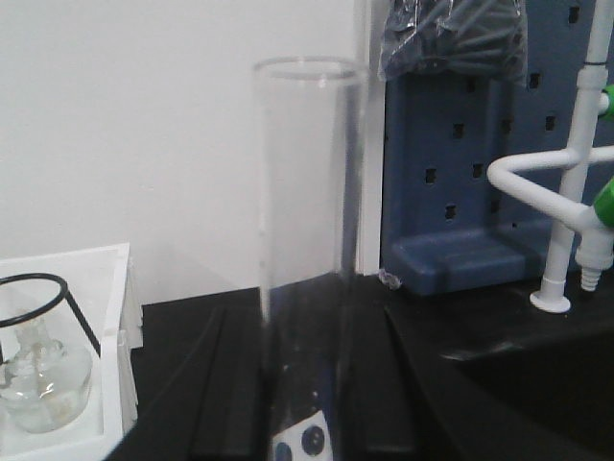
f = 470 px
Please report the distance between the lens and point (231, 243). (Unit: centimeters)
around 61.5 cm
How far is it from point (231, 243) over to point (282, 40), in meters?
around 0.256 m
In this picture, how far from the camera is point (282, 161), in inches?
around 3.3 in
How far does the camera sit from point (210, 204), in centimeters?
around 58.9 cm
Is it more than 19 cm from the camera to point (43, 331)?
yes
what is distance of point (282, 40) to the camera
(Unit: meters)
around 0.548 m
